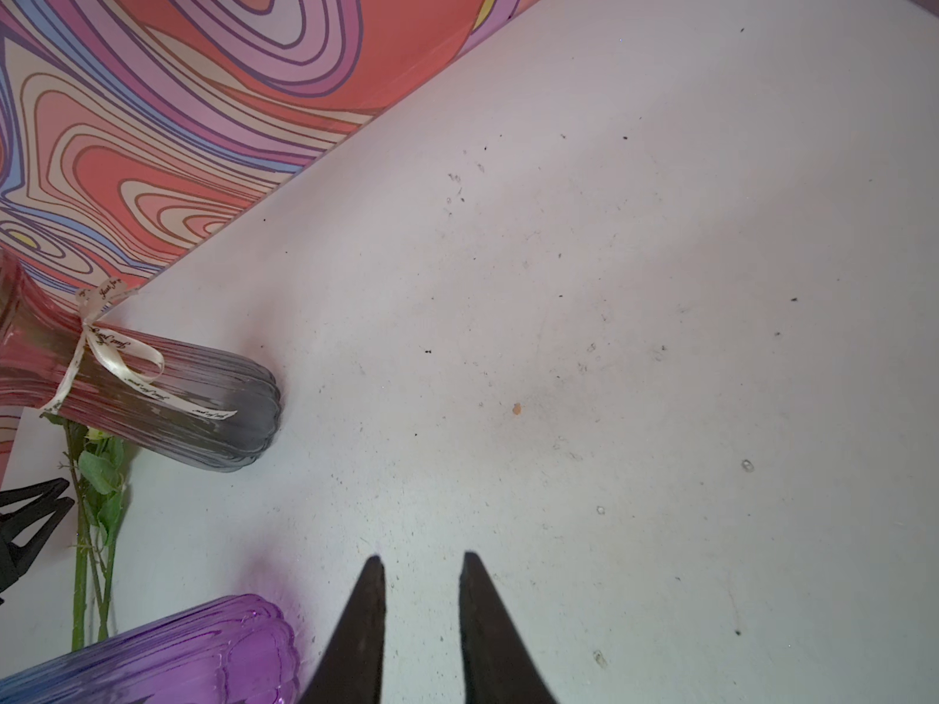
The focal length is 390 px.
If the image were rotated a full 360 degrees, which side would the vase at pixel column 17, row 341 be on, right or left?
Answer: left
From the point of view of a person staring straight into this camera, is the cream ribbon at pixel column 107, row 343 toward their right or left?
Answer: right
